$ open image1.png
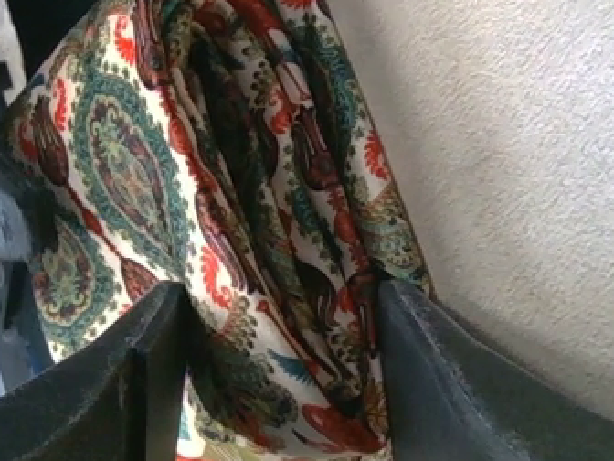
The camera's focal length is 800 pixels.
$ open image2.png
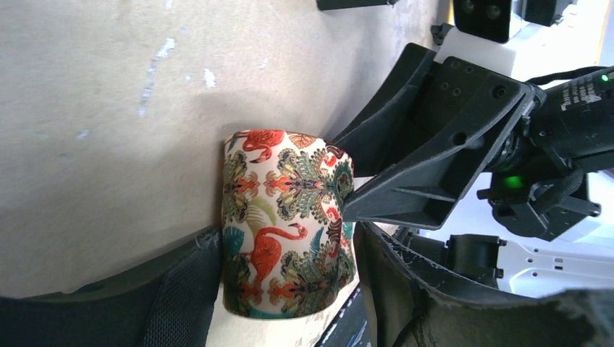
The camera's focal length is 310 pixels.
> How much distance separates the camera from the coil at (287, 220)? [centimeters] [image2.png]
Roughly 13.0 cm.
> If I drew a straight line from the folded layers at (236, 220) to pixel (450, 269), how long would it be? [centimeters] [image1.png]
Approximately 3.9 cm.
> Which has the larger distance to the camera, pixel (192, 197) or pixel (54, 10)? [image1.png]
It's pixel (54, 10).
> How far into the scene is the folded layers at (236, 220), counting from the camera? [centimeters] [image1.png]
Around 13.2 cm.
